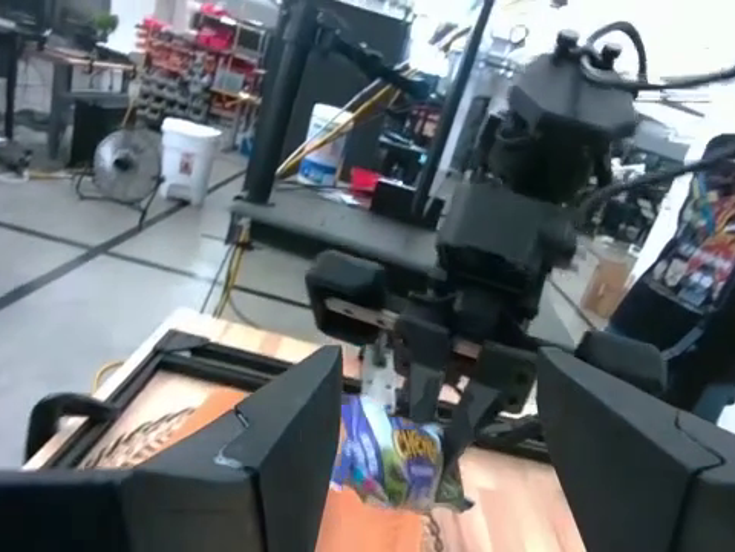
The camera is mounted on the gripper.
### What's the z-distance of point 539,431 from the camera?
I'd estimate 0.72 metres.

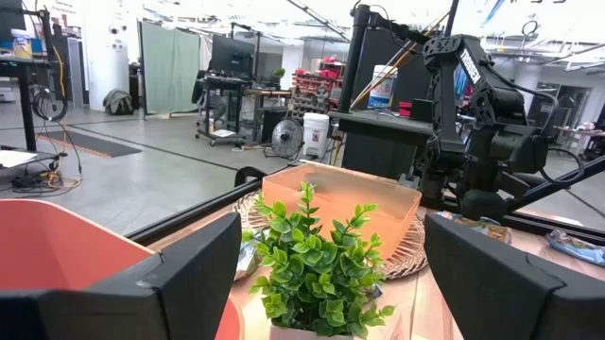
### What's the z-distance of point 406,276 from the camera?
I'd estimate 0.44 metres.

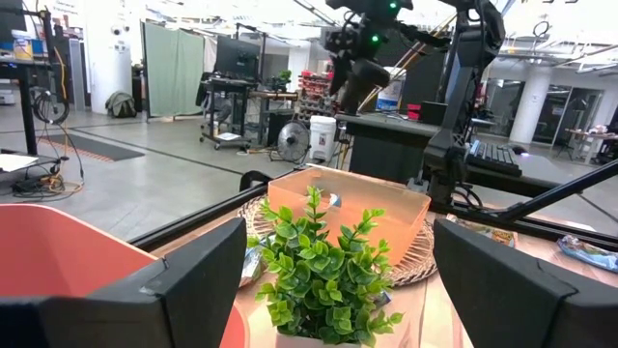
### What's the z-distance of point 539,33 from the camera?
I'd estimate 4.12 metres.

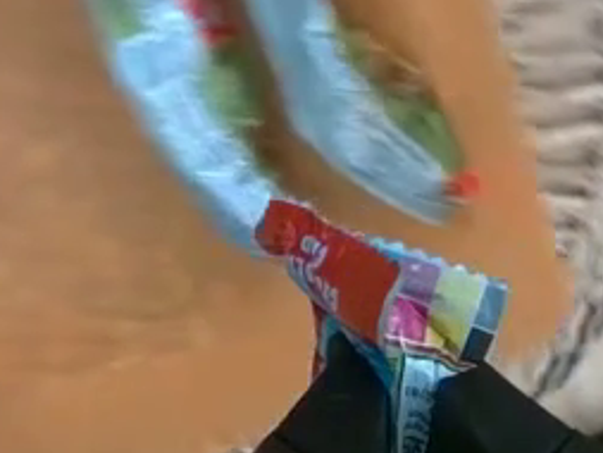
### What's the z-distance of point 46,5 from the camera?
I'd estimate 0.25 metres.

